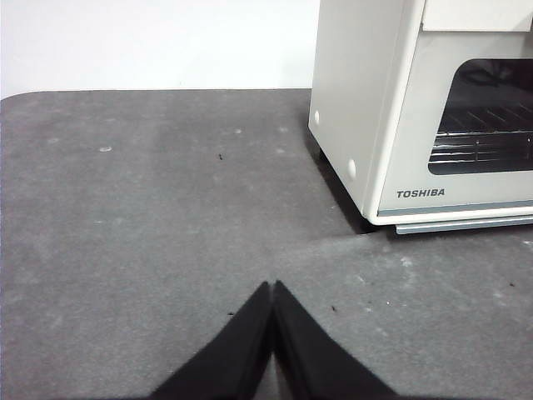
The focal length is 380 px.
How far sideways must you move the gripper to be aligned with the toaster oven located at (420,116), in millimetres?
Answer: 102 to the right
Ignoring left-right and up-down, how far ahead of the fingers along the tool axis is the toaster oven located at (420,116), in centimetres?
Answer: 16.4
